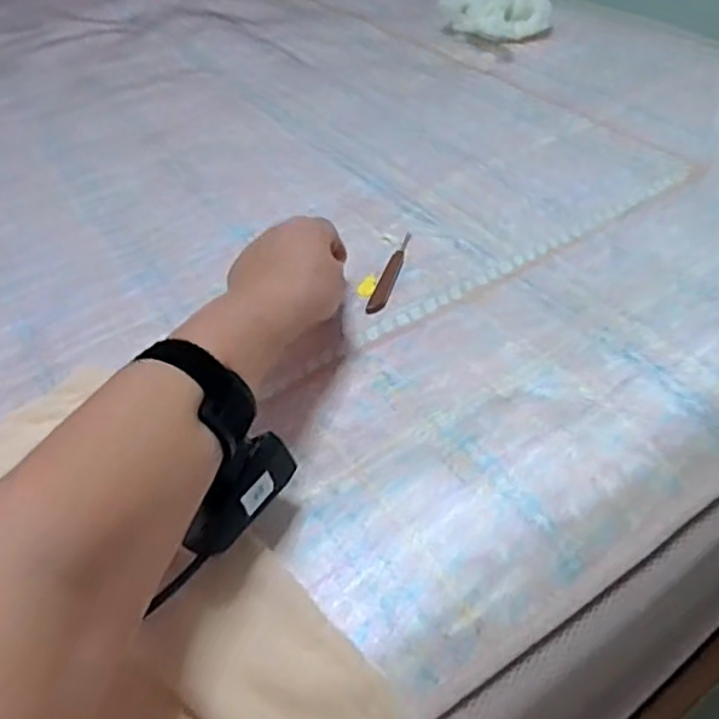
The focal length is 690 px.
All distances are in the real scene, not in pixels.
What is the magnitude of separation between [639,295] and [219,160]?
46.7cm

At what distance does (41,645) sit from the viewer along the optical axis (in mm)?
224

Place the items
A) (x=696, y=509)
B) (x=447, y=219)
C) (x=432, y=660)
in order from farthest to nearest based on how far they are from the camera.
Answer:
(x=447, y=219) > (x=696, y=509) > (x=432, y=660)

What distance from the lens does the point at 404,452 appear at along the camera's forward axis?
1.457 ft

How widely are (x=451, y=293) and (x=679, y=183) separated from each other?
0.267 meters

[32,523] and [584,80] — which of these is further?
[584,80]

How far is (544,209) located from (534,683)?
1.338 feet

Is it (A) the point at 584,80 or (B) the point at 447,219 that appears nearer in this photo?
(B) the point at 447,219

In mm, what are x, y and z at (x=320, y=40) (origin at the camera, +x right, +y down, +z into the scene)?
(-57, -467, 1000)

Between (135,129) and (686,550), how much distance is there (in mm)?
737

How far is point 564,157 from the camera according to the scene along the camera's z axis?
689 millimetres

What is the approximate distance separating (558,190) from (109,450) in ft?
1.673

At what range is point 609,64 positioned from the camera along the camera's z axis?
843 millimetres

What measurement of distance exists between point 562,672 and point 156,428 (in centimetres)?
26.5

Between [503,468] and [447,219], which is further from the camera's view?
[447,219]

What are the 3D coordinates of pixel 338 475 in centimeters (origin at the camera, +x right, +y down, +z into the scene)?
(-1.3, 7.3, 43.4)

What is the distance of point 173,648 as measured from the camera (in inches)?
13.86

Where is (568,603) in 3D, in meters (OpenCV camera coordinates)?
(0.117, 0.136, 0.388)

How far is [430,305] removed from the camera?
54.5cm

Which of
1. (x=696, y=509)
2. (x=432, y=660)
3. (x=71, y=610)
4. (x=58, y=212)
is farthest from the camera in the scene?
(x=58, y=212)

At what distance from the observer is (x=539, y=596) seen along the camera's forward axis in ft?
1.271

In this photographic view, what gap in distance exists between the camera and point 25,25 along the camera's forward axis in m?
1.184

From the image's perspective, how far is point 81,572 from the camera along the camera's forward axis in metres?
0.246
